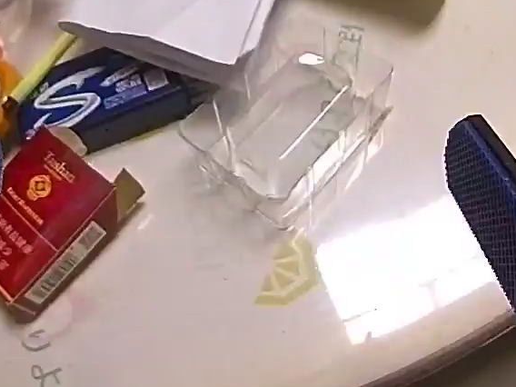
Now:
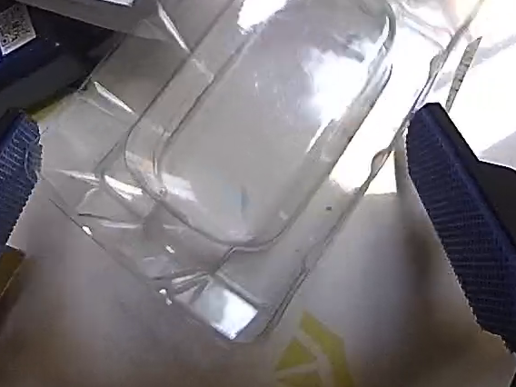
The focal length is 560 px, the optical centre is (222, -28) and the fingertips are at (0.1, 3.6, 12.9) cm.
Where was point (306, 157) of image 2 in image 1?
[308, 159]
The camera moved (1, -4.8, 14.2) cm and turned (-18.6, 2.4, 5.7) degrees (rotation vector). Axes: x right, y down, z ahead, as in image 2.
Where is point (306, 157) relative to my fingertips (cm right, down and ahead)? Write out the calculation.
Match in image 1: (308, 159)
Lens distortion: small
Without the rotation = (308, 159) rotated by (18.6, -2.4, -5.7) degrees = (289, -37)
Disparity in y = -37 - 157 = -194 px
Pixels from centre = -37 - (-28) = -9 px
Depth = (focal length * move down - pixels from centre * move ahead) / disparity = (560 * (-4.8) - (-9) * 14.2) / (-194) = (-2688 - (-127.8)) / (-194) = -2560.2 / (-194) = 13.2 cm
Right of the camera ≈ 2.1 cm
Down from the camera ≈ 4.6 cm
Offset = (right, down, depth) - fingertips = (2.1, 4.6, 13.2) - (0.1, 3.6, 12.9) = (2.0, 1.0, 0.3) cm
Would the fingertips close on that exact spot? yes
